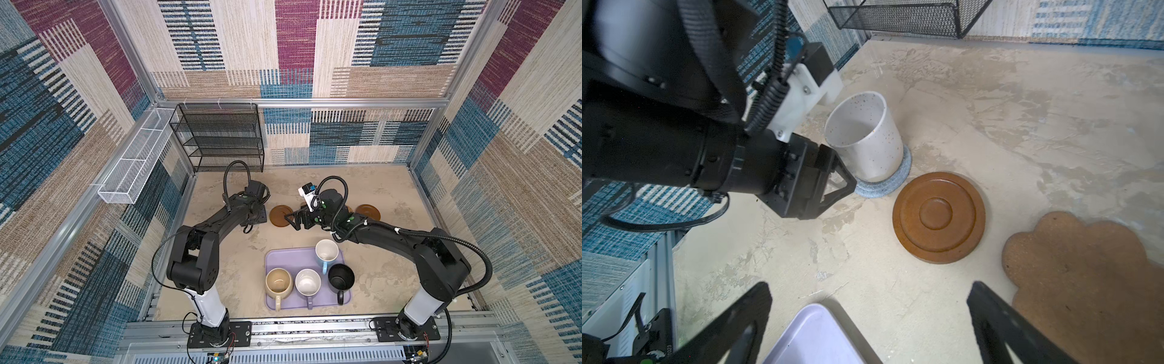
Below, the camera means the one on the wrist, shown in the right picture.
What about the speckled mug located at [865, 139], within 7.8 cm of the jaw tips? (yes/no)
No.
